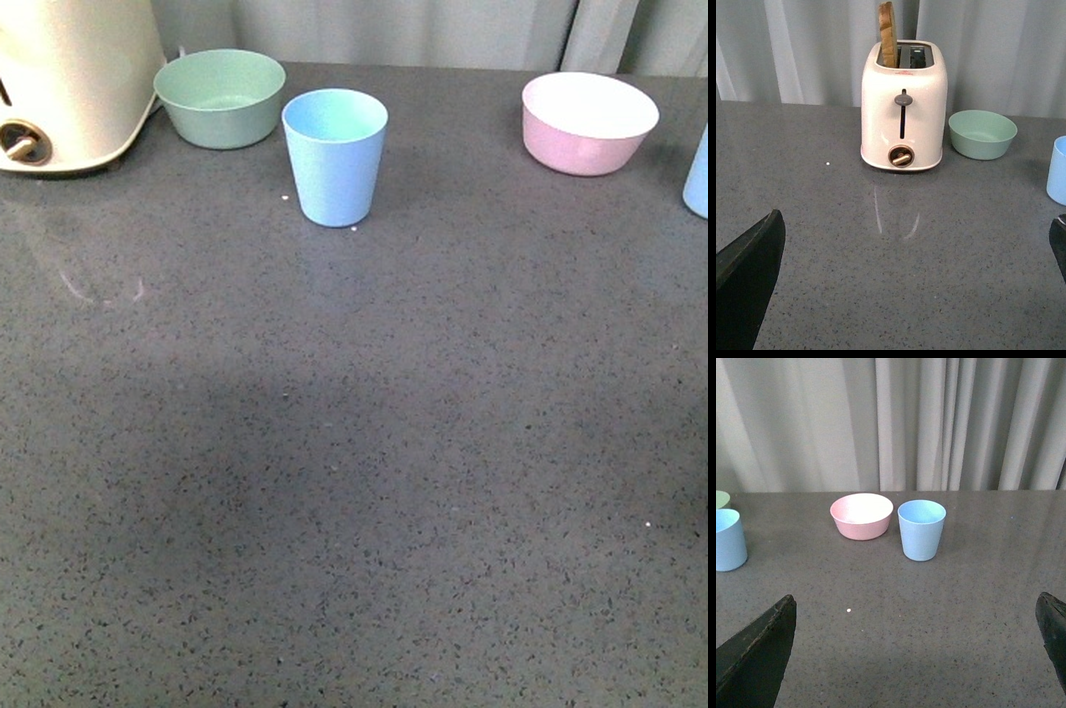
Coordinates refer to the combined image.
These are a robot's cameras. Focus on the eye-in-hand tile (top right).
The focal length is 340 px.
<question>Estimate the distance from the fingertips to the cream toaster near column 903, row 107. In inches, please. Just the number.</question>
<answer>14.8</answer>
